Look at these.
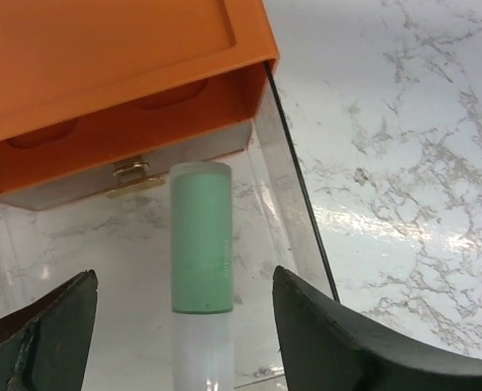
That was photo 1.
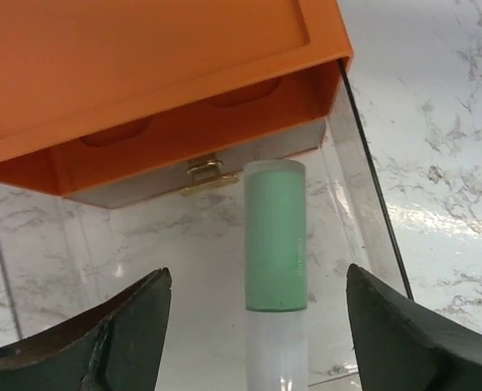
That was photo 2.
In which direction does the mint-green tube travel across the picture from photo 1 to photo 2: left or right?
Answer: right
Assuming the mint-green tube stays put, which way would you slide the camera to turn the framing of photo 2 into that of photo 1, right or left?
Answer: right
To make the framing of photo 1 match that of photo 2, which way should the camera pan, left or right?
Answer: left
